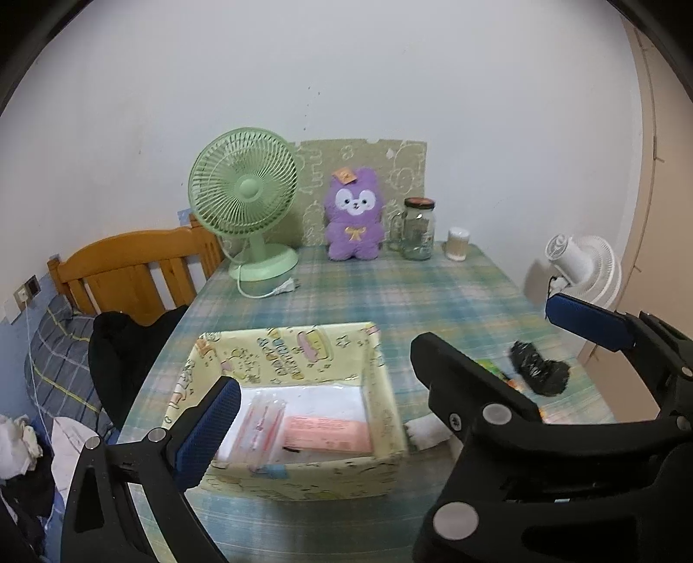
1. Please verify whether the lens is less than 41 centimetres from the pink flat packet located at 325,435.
yep
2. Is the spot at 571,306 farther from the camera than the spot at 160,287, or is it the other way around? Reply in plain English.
The spot at 160,287, I'd say.
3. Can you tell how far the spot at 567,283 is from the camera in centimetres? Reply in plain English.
Roughly 62.3 centimetres from the viewpoint.
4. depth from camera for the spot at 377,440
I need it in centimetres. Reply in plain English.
22.1 centimetres, roughly.
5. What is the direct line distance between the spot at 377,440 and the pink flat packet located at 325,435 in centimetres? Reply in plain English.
About 5.9 centimetres apart.
